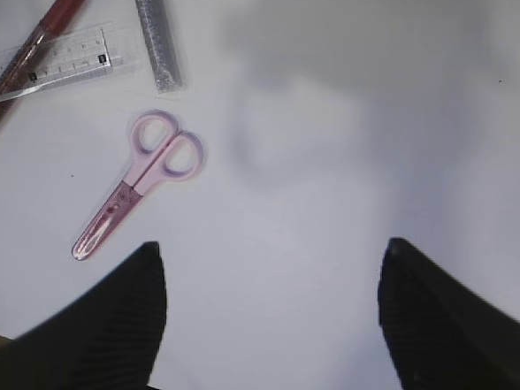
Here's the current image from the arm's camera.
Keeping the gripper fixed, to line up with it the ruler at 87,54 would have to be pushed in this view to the right.
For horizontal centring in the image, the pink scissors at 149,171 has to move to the right.
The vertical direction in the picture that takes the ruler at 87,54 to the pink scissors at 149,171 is down.
